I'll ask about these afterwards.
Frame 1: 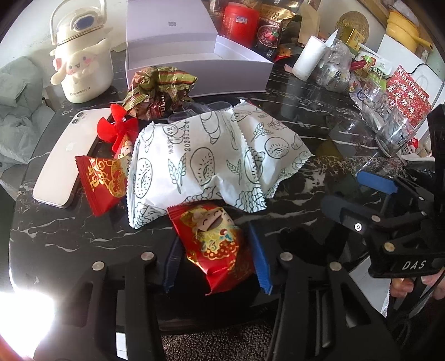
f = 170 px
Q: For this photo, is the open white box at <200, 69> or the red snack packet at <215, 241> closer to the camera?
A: the red snack packet
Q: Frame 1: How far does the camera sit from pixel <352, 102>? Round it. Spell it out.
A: thirty-nine centimetres
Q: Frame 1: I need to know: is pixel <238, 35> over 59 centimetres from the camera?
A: no
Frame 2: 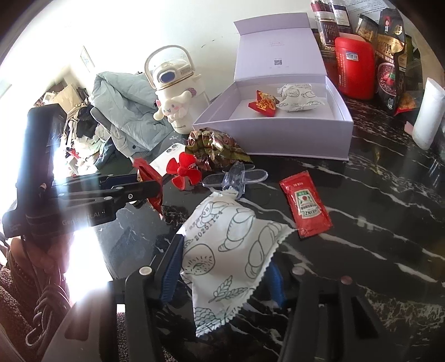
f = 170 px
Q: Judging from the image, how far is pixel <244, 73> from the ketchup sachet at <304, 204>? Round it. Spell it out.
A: thirty-five centimetres
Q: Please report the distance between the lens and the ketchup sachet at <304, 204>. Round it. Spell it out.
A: sixteen centimetres
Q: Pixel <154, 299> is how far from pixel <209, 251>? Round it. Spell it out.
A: five centimetres
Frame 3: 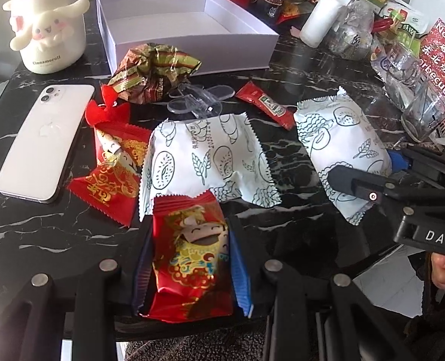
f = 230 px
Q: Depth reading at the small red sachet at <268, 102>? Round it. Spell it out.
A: twenty-six centimetres
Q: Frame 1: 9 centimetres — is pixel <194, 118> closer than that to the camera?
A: no
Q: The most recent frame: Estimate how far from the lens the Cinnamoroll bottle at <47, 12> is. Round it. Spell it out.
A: fourteen centimetres
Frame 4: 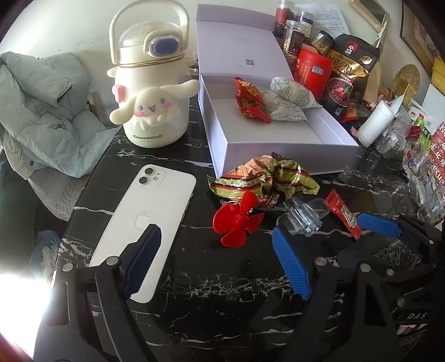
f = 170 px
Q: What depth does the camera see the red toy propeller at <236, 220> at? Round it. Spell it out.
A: fourteen centimetres
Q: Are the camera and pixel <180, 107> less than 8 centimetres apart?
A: no
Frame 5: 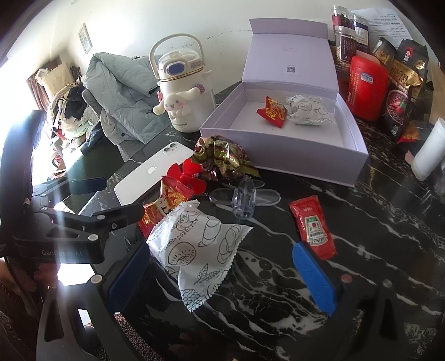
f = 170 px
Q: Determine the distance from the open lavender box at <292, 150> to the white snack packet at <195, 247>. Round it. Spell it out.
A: fifteen centimetres
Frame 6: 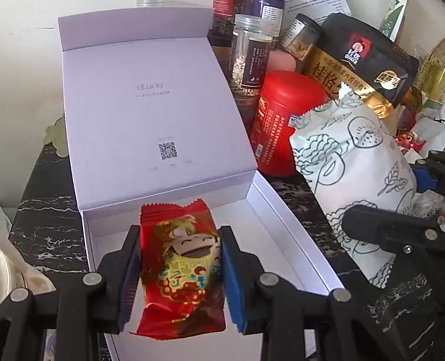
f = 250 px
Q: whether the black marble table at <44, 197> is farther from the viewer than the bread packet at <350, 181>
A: yes
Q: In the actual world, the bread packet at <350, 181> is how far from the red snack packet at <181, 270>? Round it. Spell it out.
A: nine centimetres
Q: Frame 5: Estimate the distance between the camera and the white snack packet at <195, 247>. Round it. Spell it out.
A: fourteen centimetres
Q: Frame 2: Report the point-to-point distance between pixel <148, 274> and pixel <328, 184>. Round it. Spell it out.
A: twenty centimetres
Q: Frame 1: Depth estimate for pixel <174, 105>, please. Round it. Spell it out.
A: eighteen centimetres
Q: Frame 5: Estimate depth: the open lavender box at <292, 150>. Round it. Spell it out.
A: nineteen centimetres
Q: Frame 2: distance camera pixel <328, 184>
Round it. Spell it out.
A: seventeen centimetres
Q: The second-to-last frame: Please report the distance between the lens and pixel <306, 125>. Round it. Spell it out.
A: twenty-eight centimetres
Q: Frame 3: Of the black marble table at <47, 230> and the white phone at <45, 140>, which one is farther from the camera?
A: the white phone
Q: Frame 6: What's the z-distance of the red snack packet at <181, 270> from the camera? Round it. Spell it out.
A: ten centimetres
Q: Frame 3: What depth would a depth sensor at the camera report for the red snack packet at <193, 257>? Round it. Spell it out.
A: ten centimetres
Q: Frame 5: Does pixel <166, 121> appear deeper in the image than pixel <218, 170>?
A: yes
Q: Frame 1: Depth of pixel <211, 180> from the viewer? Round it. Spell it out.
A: eleven centimetres
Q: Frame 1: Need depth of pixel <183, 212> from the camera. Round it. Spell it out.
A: eleven centimetres
